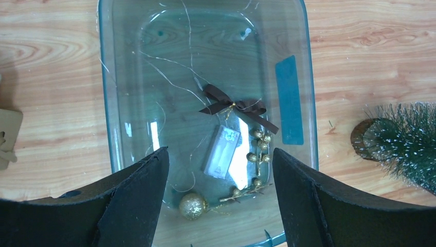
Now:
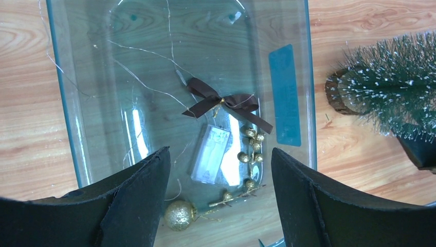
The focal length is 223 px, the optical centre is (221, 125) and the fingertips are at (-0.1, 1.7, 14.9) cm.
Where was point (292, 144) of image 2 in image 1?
[297, 146]
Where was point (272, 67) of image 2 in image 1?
[278, 76]
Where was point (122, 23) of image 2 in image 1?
[151, 38]
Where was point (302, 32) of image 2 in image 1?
[303, 47]
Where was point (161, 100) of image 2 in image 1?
[180, 103]
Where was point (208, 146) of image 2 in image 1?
[220, 145]
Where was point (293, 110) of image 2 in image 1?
[296, 112]
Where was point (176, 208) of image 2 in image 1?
[189, 198]
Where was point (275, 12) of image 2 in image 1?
[281, 30]
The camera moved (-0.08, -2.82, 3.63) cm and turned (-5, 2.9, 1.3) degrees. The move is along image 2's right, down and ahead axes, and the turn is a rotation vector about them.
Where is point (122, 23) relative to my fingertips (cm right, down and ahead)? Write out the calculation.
Same point in image 1: (151, 38)
Lens distortion: small
With the camera's turn undone = (151, 38) rotated by (5, -2.9, -1.3) degrees = (133, 15)
Disparity in x = 133 - 122 = 11 px
Pixels from centre = 133 - 221 = -88 px
Depth = (focal length × move right - pixels from centre × move ahead) / disparity = (223 × (-0.08) - (-88) × 3.63) / 11 = (-17.84 - (-319.44)) / 11 = 301.6 / 11 = 27.4 cm
Right of the camera ≈ -12.4 cm
Down from the camera ≈ -12.7 cm
Offset = (right, down, depth) - fingertips = (-12.4, -12.7, 27.4) - (-0.1, 1.7, 14.9) = (-12.3, -14.4, 12.5) cm
Would closing now pinch that exact spot? no
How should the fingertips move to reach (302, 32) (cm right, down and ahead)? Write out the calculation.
Same point in image 1: (303, 47)
Lens distortion: small
With the camera's turn undone = (303, 47) rotated by (5, -2.9, -1.3) degrees = (291, 24)
Disparity in x = 291 - 302 = -11 px
Pixels from centre = 291 - 221 = 70 px
Depth = (focal length × move right - pixels from centre × move ahead) / disparity = (223 × (-0.08) - 70 × 3.63) / (-11) = (-17.84 - 254.1) / (-11) = -271.94 / (-11) = 24.7 cm
Right of the camera = (x - centre x) × depth / focal length = (302 - 221) × 24.7 / 223 = 9.0 cm
Down from the camera = (y - centre y) × depth / focal length = (32 - 125) × 24.7 / 223 = -10.3 cm
Offset = (right, down, depth) - fingertips = (9.0, -10.3, 24.7) - (-0.1, 1.7, 14.9) = (9.1, -12.0, 9.8) cm
Would closing now pinch that exact spot? no
